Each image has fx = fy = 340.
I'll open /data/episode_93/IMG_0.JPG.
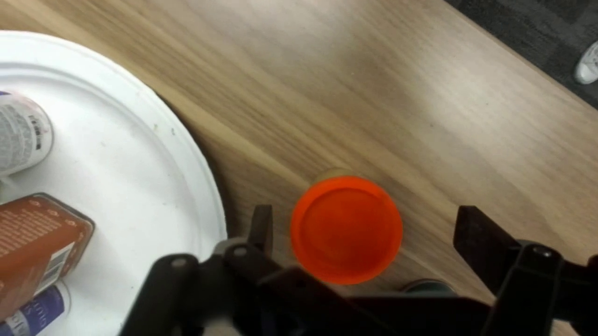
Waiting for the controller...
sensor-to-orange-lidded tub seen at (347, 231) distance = 15.9 cm
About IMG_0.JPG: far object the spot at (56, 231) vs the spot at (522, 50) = The spot at (522, 50)
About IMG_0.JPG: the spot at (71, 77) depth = 18.3 cm
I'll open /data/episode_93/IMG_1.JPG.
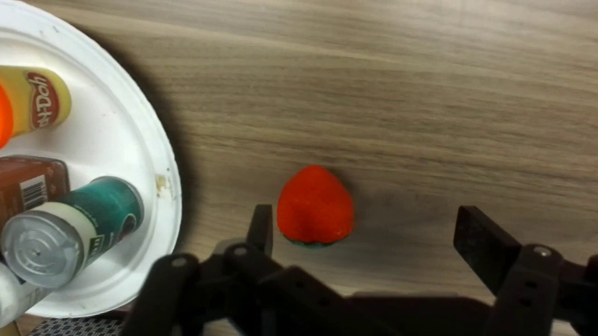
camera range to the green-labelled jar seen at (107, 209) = 21.2 cm
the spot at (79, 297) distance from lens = 25.3 cm
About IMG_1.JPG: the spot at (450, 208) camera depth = 21.9 cm
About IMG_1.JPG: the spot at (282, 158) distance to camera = 22.2 cm
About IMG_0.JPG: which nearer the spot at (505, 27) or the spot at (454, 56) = The spot at (454, 56)
